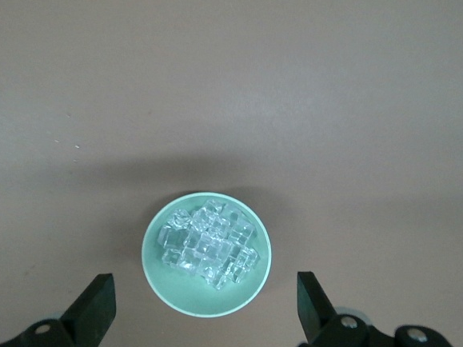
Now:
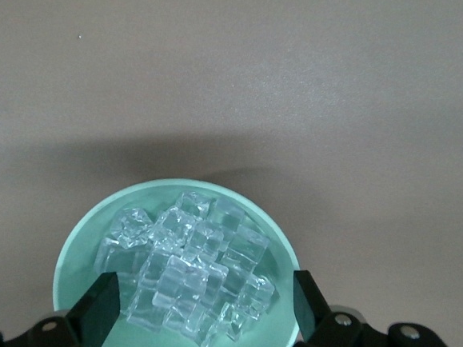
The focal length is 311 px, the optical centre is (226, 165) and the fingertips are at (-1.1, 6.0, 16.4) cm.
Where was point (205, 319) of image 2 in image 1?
[218, 272]
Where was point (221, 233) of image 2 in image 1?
[228, 222]
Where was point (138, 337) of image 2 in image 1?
[182, 278]
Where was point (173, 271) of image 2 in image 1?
[203, 242]
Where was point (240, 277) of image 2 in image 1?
[238, 247]
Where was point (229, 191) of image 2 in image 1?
[234, 199]
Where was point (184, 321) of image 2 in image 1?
[209, 268]
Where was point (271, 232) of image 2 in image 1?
[256, 222]
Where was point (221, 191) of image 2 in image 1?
[229, 198]
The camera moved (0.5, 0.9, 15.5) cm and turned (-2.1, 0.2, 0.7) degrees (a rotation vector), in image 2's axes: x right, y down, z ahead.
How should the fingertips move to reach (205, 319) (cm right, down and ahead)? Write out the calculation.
In image 1: (218, 272)
Lens distortion: small
With the camera's turn undone = (218, 272) rotated by (2.1, -0.2, -0.7) degrees = (218, 260)
Parallax in y = 260 - 319 = -59 px
Pixels from centre = 260 - 165 = 95 px
Depth = (focal length · move down - pixels from centre · move ahead) / parallax = (311 · 0.9 - 95 · 15.5) / (-59) = (279.9 - 1472.5) / (-59) = -1192.6 / (-59) = 20.2 cm
Right of the camera = (x - centre x) · depth / focal length = (205 - 226) · 20.2 / 311 = -1.4 cm
Down from the camera = (y - centre y) · depth / focal length = (319 - 165) · 20.2 / 311 = 10.0 cm
Offset = (right, down, depth) - fingertips = (-1.4, 10.0, 20.2) - (-1.1, 6.0, 16.4) = (-0.3, 4.0, 3.8) cm
Would the fingertips close on that exact spot? no
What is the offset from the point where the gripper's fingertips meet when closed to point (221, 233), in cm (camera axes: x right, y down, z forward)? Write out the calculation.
In image 1: (228, 222)
Lens distortion: small
With the camera's turn undone = (228, 222) rotated by (2.1, -0.2, -0.7) degrees = (228, 210)
Parallax in y = 210 - 233 = -23 px
Pixels from centre = 210 - 165 = 45 px
Depth = (focal length · move down - pixels from centre · move ahead) / parallax = (311 · 0.9 - 45 · 15.5) / (-23) = (279.9 - 697.5) / (-23) = -417.6 / (-23) = 18.2 cm
Right of the camera = (x - centre x) · depth / focal length = (221 - 226) · 18.2 / 311 = -0.3 cm
Down from the camera = (y - centre y) · depth / focal length = (233 - 165) · 18.2 / 311 = 4.0 cm
Offset = (right, down, depth) - fingertips = (-0.3, 4.0, 18.2) - (-1.1, 6.0, 16.4) = (0.8, -2.0, 1.8) cm
Would the fingertips close on that exact spot? no
